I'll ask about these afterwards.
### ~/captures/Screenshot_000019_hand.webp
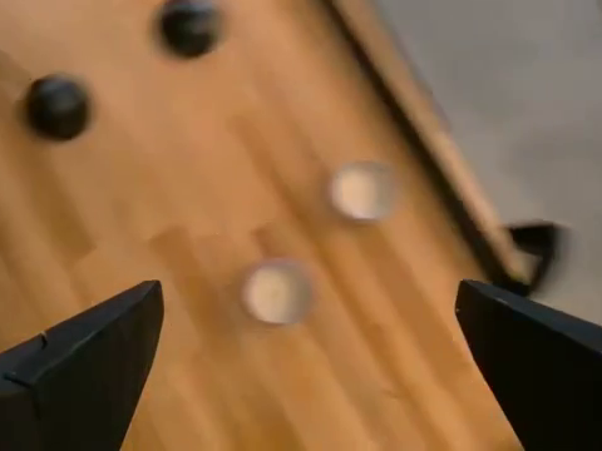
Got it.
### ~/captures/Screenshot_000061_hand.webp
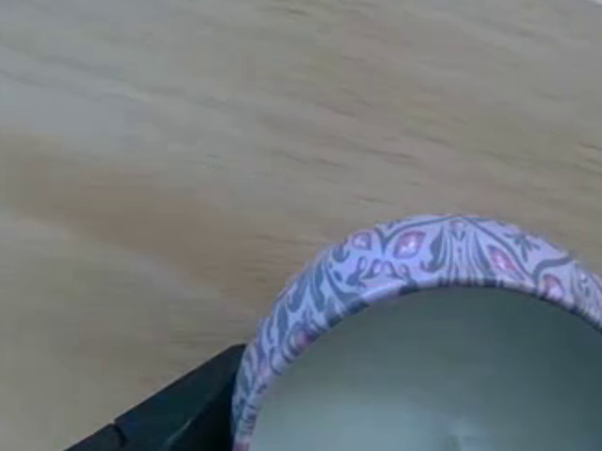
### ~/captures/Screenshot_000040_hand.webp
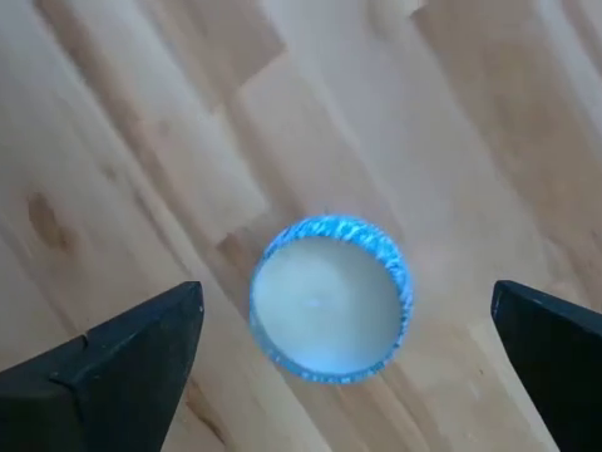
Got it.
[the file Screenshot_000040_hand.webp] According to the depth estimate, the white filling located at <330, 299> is 16 centimetres from the camera.
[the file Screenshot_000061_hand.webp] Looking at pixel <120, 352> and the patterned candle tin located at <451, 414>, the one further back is pixel <120, 352>.
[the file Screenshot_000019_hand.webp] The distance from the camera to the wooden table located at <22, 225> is 39 centimetres.
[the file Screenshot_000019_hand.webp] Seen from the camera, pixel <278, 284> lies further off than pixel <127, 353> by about 32 centimetres.
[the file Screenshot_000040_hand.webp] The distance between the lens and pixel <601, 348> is 7 centimetres.
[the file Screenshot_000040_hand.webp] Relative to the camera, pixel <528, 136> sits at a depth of 15 centimetres.
